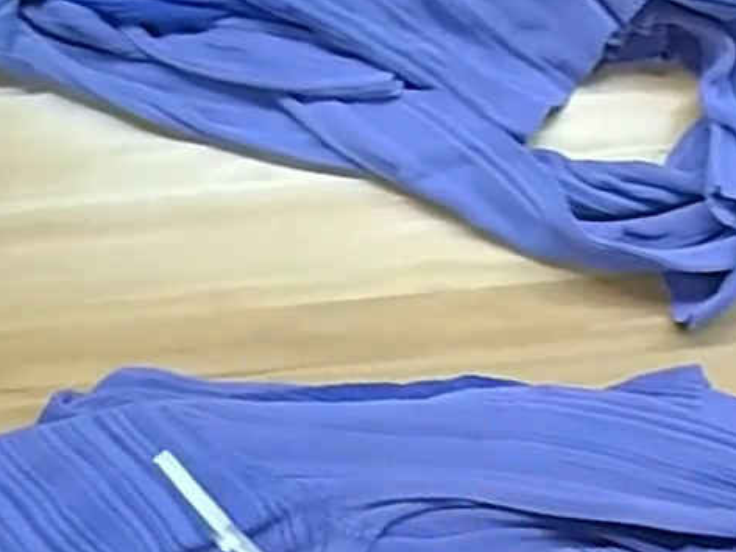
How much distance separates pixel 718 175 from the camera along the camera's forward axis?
19.77 inches

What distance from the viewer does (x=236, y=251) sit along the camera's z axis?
56.6 cm

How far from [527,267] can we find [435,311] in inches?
2.38

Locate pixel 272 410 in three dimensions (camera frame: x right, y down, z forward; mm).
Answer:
(-47, 67, 478)

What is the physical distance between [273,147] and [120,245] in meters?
0.11

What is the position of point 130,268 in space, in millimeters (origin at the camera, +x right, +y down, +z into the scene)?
(-139, -6, 560)

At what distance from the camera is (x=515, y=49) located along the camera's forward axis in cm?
56.4

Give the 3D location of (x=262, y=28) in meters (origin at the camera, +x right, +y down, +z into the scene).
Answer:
(-0.063, -0.151, 0.559)

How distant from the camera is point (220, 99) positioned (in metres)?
0.57

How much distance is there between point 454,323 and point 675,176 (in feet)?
0.51

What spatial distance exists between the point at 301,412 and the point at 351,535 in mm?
67

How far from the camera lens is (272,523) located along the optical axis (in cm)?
44.3

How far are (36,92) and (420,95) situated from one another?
0.24m

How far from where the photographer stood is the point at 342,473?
45.1 centimetres

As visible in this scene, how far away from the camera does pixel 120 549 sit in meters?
0.46

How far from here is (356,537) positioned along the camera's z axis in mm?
443

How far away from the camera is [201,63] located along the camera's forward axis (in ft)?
1.85

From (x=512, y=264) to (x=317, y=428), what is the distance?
161mm
